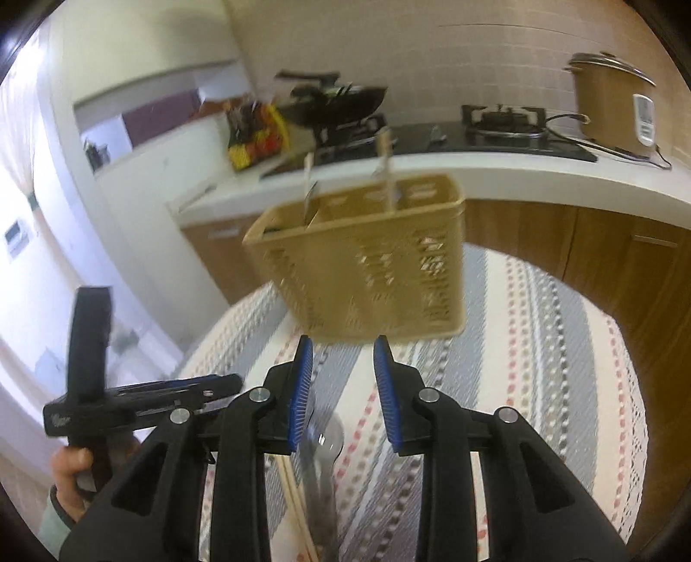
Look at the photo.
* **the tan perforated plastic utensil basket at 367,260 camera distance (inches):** 8.2
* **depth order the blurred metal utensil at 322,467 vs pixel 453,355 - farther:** pixel 453,355
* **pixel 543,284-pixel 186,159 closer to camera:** pixel 543,284
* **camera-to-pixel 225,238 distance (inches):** 26.4
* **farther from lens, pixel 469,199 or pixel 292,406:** pixel 469,199
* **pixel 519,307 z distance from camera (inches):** 9.7
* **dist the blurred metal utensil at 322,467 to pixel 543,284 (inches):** 12.0
